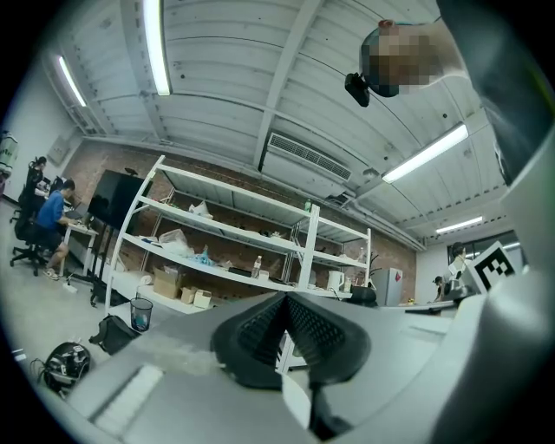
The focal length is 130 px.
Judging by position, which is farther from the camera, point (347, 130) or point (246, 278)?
point (347, 130)

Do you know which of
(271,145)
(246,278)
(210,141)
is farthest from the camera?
(210,141)

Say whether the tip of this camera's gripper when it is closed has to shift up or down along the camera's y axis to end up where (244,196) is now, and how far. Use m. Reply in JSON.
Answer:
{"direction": "up", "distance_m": 0.365}

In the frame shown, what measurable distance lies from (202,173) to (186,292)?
5.561ft

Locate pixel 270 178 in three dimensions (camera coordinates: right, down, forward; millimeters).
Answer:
(-163, -717, 1946)

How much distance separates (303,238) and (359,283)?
54.24 inches

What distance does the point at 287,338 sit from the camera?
1.030 metres

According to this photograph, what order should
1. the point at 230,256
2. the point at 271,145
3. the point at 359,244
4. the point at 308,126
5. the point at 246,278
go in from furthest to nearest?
the point at 359,244 → the point at 230,256 → the point at 271,145 → the point at 308,126 → the point at 246,278

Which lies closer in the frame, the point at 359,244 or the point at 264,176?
the point at 264,176

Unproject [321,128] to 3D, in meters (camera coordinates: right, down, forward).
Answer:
(0.496, -1.176, 1.354)

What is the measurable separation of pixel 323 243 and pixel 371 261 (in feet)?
2.750

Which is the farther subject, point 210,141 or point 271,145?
point 210,141

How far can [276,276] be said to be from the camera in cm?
175.0

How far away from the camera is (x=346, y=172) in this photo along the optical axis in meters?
1.624

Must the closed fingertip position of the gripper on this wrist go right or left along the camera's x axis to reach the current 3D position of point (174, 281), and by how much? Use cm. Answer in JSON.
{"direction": "left", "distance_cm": 93.9}

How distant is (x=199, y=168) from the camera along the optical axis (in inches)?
71.39

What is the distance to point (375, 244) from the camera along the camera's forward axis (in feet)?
8.087

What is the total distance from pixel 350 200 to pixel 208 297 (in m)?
2.365

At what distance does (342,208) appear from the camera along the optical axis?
7.213 feet

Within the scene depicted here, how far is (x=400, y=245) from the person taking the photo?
2.794 m

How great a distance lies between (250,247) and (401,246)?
12.857ft

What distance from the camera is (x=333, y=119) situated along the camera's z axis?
120.0cm

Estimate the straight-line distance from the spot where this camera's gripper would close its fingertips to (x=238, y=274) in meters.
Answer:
1.136

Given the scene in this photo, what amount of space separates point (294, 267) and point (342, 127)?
75.87 inches

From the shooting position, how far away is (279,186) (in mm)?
2132

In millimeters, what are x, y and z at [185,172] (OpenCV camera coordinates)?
(-1000, -551, 1139)

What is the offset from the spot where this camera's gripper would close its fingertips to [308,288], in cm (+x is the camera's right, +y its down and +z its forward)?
(27.3, 59.8, 113.6)
